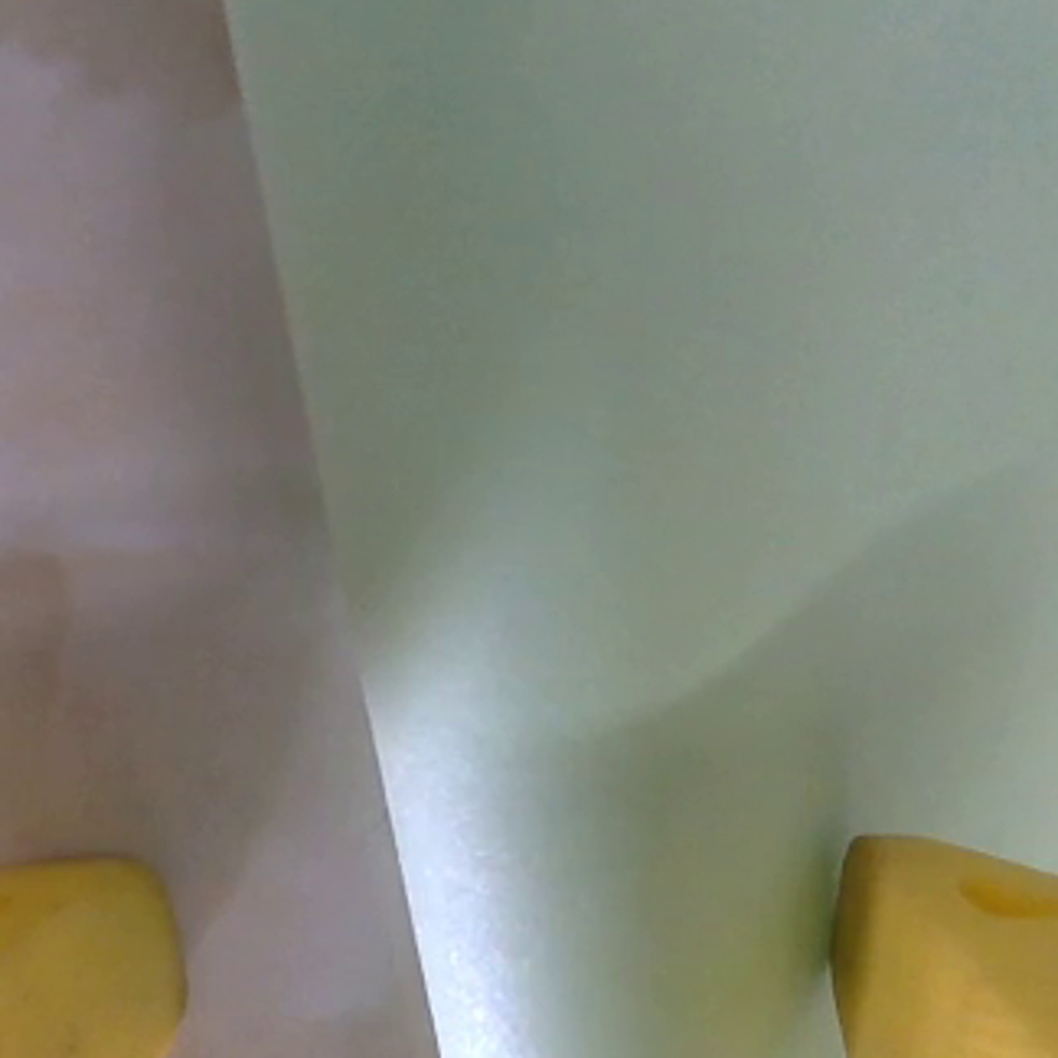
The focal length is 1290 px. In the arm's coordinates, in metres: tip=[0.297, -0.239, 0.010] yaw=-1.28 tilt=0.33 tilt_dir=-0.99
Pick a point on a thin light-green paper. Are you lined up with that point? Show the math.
Thin light-green paper: at (850, 86)
Going straight down, the gripper lands at: (475, 886)
Error right in the picture ≈ 0.024 m
Error up in the picture ≈ 0.056 m
Picture right, in the arm's axes = (cos(yaw), sin(yaw)) = (cos(-1.28), sin(-1.28)) = (0.287, -0.958)
Picture up, in the arm's axes = (-sin(yaw), cos(yaw)) = (0.958, 0.287)
Move = error right * picture right + error up * picture up = 0.024 * (0.287, -0.958) + 0.056 * (0.958, 0.287) = (0.061, -0.007) m
Goal = tip + move = (0.297, -0.239) + (0.061, -0.007) = (0.358, -0.246) m
Distance to move = sqrt(0.061^2 + (-0.007)^2) = 0.061 m
Lined up (within 0.02 m)? 0.061 >= 0.02, so no
